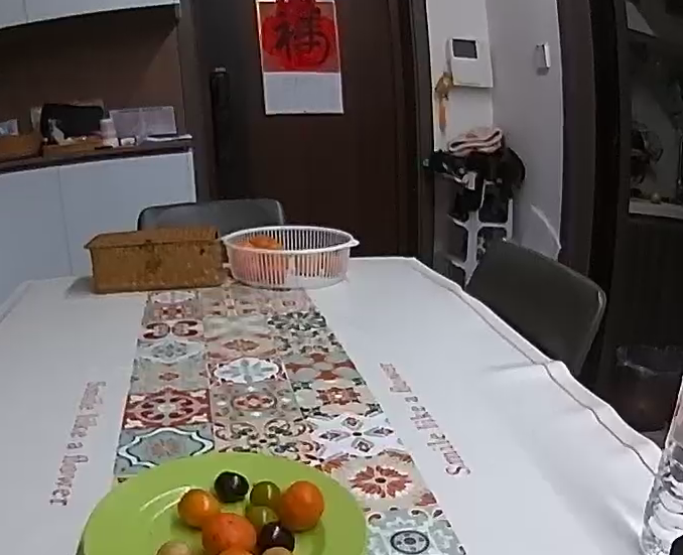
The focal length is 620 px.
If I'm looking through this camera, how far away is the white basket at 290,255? Approx. 113.4 cm
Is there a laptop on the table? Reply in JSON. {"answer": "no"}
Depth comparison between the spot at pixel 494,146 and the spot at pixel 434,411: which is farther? The spot at pixel 494,146
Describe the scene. A long table with a white cloth and a patterned, tile-like strip down the middle stands in a room with dark doors and chairs around it. A green plate of small round fruit-like items is in the foreground, with a woven box and a white plastic basket at the far end. A red decoration with a black character hangs on the door behind.
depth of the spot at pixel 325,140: Approx. 262.8 cm
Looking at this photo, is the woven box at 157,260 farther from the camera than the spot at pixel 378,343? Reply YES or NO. YES
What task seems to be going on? Possibly sorting or moving fruit
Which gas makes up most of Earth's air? Nitrogen
